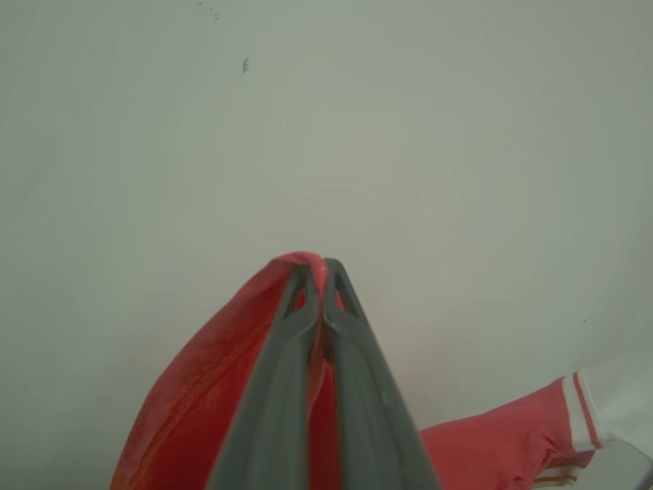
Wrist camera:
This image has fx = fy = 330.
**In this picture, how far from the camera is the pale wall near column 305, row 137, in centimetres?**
Maybe 26.2 cm.

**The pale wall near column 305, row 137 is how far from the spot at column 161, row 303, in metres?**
Roughly 0.172 m.

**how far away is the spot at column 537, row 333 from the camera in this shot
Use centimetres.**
Estimated at 46.8 cm.

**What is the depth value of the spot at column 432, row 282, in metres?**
The camera is 0.359 m from the spot at column 432, row 282.

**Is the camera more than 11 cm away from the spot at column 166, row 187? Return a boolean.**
True

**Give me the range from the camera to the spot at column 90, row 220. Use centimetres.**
The depth is 21.2 cm.

